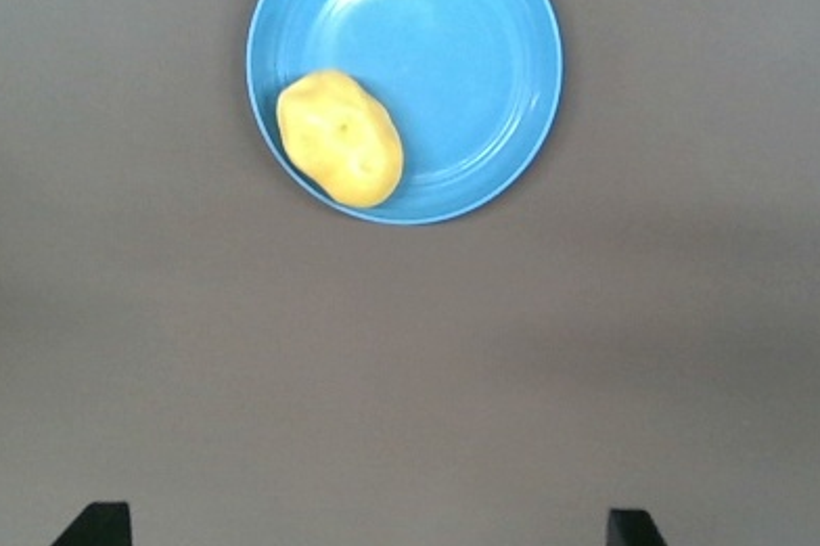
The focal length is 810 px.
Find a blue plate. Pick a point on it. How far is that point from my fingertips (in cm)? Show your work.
Where the fingertips would meet: at (376, 526), depth ≈ 16.4 cm
Blue plate: at (467, 42), depth ≈ 52.6 cm
Forward = object depth - fingertip depth = 52.6 - 16.4 = 36.2 cm
Right of the fingertips ≈ 3.5 cm
Down from the fingertips ≈ -18.2 cm
Straight-line distance = √(forward² + right² + down²) = √(36.2² + 3.5² + (-18.2)²) = 40.7 cm
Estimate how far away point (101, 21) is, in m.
0.529
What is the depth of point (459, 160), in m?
0.543
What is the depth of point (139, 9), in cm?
52.7
